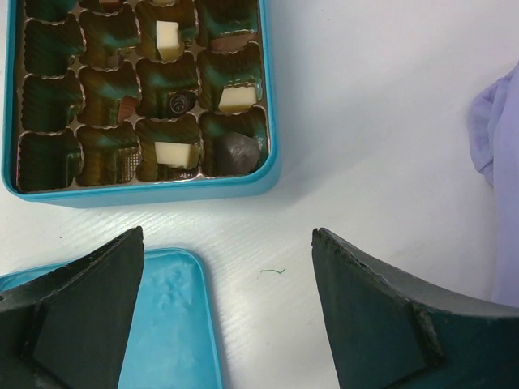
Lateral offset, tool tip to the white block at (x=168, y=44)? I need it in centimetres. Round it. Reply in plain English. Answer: Around 4 cm left.
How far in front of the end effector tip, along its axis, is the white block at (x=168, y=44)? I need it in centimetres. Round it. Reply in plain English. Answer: It's 16 cm.
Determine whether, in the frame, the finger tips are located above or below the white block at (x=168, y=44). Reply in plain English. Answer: In the frame, the finger tips are below the white block at (x=168, y=44).
